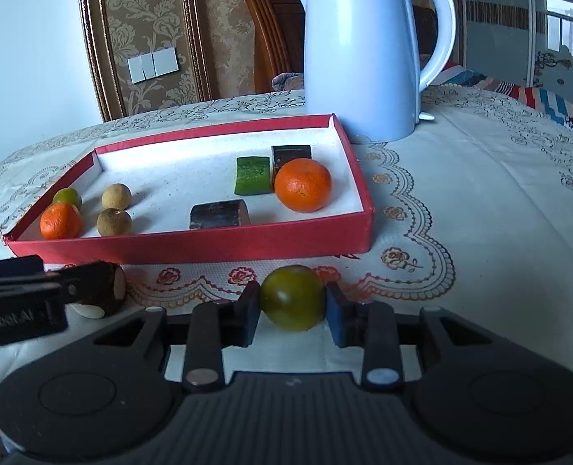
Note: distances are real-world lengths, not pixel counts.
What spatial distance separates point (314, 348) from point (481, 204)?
18.5cm

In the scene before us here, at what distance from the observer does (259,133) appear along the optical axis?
329 millimetres

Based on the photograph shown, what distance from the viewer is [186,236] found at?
0.596 feet

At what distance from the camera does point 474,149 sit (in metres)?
0.303

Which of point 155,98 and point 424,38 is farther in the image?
point 424,38

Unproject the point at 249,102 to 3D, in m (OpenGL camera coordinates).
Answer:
(-0.071, 0.248, -0.547)

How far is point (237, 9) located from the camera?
98.5 centimetres

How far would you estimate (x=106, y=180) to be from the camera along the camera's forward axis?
333 millimetres

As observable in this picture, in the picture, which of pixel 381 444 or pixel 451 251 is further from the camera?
pixel 451 251

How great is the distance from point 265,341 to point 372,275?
7.4 centimetres

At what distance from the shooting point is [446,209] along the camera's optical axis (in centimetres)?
22.1

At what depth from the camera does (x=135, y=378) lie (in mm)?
54

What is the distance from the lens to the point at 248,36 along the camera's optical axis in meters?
1.073

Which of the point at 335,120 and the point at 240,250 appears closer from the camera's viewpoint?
the point at 240,250

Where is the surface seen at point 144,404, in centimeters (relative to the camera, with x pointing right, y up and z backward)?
(-2.6, -3.3, -4.7)

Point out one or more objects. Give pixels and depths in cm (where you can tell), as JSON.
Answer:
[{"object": "pale blue kettle", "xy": [364, 51], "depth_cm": 29.1}, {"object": "green tomato", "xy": [293, 297], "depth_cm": 12.8}, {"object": "red tray", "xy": [203, 248], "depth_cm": 19.0}, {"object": "lace-patterned cloth", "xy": [487, 208]}]

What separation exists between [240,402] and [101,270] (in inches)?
5.76

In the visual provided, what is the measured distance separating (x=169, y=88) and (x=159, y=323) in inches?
42.13
